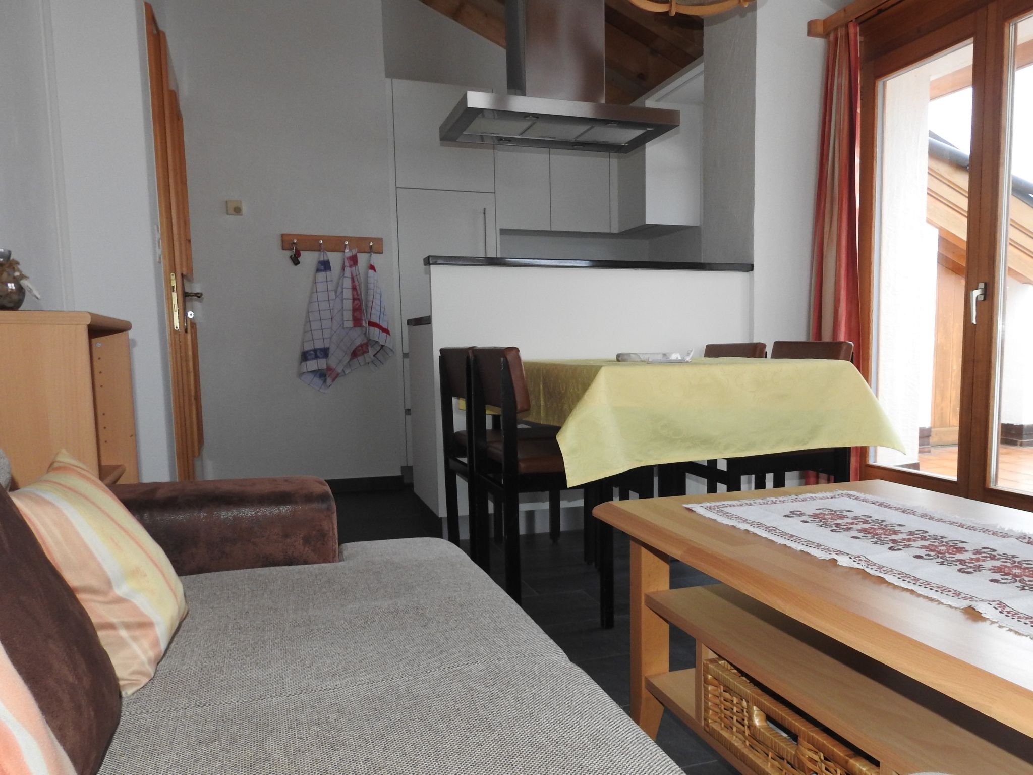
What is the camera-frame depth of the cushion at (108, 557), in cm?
103.4
